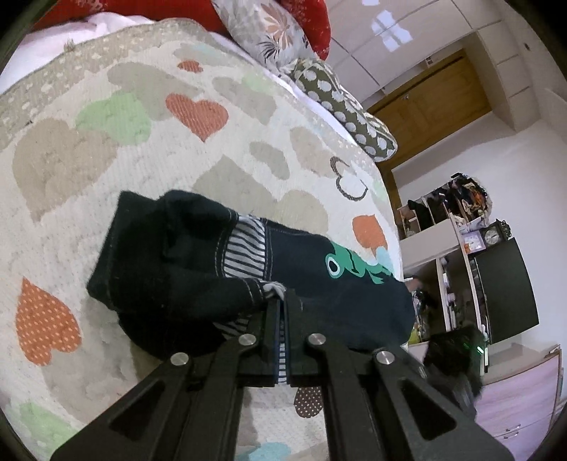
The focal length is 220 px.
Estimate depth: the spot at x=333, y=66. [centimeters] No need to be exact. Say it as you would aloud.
One hundred forty-eight centimetres.
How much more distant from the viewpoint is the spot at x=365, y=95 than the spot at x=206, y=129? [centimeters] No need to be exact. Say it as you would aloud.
One hundred forty centimetres.
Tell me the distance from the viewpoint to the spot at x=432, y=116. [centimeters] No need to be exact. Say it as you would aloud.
One hundred ninety-nine centimetres.
